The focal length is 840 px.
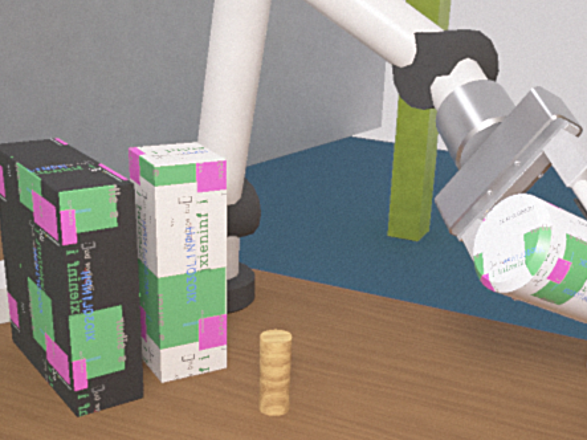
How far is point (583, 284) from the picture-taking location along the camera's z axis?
1.938 ft

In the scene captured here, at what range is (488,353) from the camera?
2.891 feet

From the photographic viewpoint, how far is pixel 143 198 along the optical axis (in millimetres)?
776

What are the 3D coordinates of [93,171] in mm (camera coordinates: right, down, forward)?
(-169, -40, 741)

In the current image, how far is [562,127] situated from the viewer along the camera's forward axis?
659 mm

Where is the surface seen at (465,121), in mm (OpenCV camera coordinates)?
(147, -84, 717)

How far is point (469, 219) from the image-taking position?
71.3 cm

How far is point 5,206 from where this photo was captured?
2.660 ft

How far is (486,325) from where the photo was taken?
947 mm

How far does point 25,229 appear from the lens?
772mm
